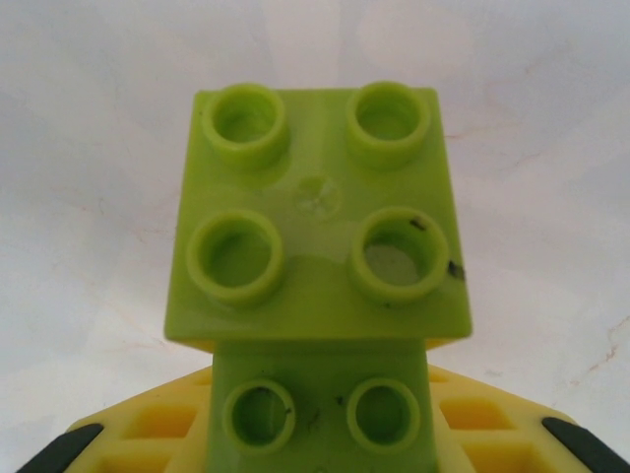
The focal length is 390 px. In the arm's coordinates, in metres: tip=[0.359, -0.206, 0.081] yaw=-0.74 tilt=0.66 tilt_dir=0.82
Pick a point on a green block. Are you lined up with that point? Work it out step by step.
Green block: at (300, 406)
Spot straight below the gripper: (321, 380)
Gap right in the image ≈ -0.003 m
Gap up in the image ≈ 0.002 m
Image right, in the arm's axes = (cos(yaw), sin(yaw)) = (cos(-0.74), sin(-0.74)) = (0.738, -0.674)
Image up, in the arm's axes = (-sin(yaw), cos(yaw)) = (0.674, 0.738)
Move = gap right × image right + gap up × image up = -0.003 × (0.738, -0.674) + 0.002 × (0.674, 0.738) = (-0.001, 0.003) m
Goal = tip + move = (0.359, -0.206) + (-0.001, 0.003) = (0.358, -0.203) m
Distance to move = √((-0.001)² + 0.003²) = 0.003 m
Lined up (within 0.02 m)? 0.003 < 0.02, so yes
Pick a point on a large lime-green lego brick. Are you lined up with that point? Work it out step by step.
Large lime-green lego brick: at (318, 194)
Spot straight below the gripper: (321, 380)
Gap right in the image ≈ -0.001 m
Gap up in the image ≈ 0.032 m
Image right, in the arm's axes = (cos(yaw), sin(yaw)) = (cos(-0.74), sin(-0.74)) = (0.738, -0.674)
Image up, in the arm's axes = (-sin(yaw), cos(yaw)) = (0.674, 0.738)
Move = gap right × image right + gap up × image up = -0.001 × (0.738, -0.674) + 0.032 × (0.674, 0.738) = (0.021, 0.024) m
Goal = tip + move = (0.359, -0.206) + (0.021, 0.024) = (0.380, -0.182) m
Distance to move = √(0.021² + 0.024²) = 0.032 m
Lined up (within 0.02 m)? 0.032 ≥ 0.02, so no
